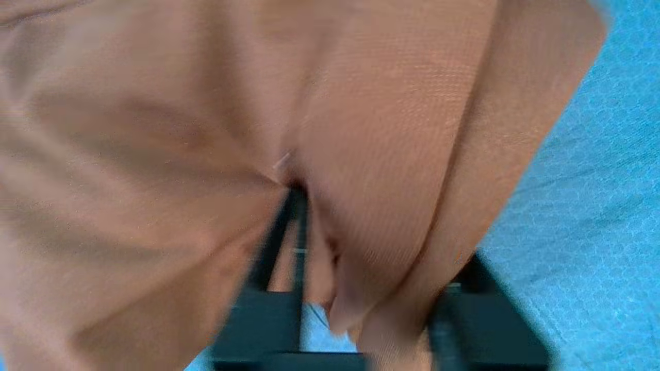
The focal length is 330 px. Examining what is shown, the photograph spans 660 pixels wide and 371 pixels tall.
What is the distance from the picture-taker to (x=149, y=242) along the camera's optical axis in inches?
6.12

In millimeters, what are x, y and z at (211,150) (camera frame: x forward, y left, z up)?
(161, 58, 18)

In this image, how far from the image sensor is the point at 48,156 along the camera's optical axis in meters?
0.157

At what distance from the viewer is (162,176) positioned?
16.3 cm

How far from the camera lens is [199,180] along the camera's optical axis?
16.2 cm

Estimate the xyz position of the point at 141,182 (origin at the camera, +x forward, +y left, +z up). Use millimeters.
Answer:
(160, 92, 2)

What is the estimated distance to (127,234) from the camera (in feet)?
0.508

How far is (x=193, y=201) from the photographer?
162mm

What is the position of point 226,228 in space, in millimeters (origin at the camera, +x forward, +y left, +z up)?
(157, 50, -19)

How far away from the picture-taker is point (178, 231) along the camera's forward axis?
0.160m

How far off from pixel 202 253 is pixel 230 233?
0.056 feet

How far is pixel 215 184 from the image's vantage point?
16.1 cm

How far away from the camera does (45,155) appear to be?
156mm
